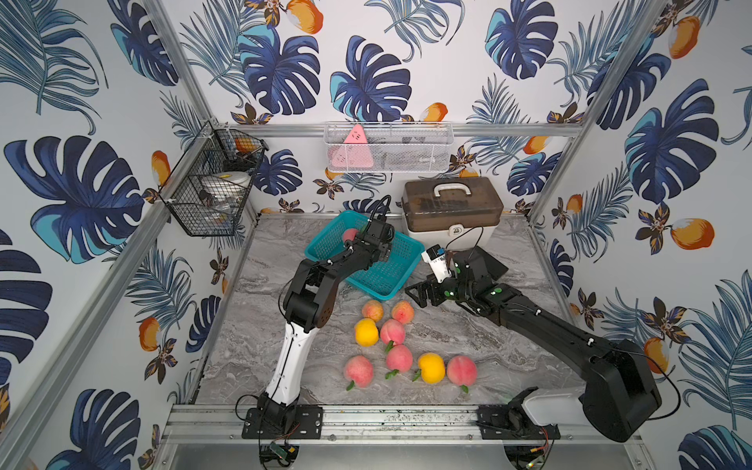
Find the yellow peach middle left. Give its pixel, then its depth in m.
(367, 333), 0.858 m
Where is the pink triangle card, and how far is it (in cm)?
(351, 158), 90.4 cm
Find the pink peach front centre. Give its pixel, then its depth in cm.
(400, 358), 80.6 cm
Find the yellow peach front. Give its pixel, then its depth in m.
(432, 366), 0.802 m
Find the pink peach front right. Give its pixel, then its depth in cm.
(461, 370), 78.1 cm
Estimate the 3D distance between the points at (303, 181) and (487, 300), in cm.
84.8
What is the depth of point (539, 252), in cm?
115.4
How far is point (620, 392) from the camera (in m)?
0.42
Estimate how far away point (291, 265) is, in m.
1.08
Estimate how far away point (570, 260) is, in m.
1.03
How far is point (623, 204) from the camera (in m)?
0.80
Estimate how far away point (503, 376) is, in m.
0.84
